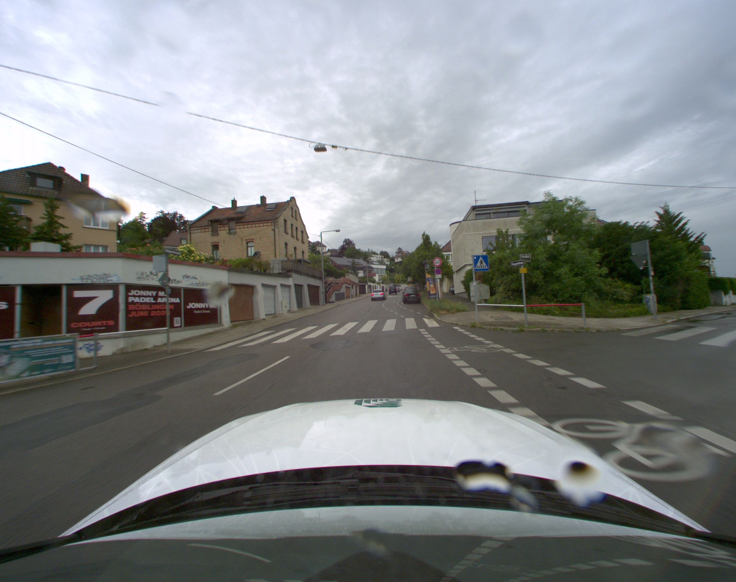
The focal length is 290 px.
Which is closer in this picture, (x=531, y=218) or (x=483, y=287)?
(x=531, y=218)

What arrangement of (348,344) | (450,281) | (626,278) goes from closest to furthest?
(348,344), (626,278), (450,281)

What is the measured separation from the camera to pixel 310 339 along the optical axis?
1038 cm

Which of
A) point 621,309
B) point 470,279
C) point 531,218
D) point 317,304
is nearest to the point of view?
point 621,309

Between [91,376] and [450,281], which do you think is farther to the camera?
[450,281]

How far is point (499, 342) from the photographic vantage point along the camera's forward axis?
8380 millimetres

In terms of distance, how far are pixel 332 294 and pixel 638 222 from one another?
3060 cm

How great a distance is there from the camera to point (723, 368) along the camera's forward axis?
5008mm

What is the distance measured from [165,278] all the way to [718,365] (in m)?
16.6

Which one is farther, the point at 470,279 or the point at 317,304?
the point at 317,304

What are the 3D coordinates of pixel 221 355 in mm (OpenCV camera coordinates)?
(-4386, 1915, 8746)

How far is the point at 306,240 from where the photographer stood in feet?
147

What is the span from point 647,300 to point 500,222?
45.1 feet

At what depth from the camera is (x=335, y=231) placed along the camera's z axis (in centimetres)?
3461

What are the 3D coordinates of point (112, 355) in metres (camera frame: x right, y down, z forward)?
(-8.78, 2.18, 10.15)

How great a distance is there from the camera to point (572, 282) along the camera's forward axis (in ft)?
48.9

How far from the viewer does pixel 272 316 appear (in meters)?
21.0

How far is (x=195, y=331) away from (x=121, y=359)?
4.43 metres

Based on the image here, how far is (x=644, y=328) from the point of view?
10.7 meters

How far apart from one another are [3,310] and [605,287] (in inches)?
1058

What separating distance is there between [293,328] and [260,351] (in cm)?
566

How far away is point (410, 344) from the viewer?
8767mm

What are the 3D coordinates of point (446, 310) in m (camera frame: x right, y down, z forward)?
(4.79, 1.17, 17.59)
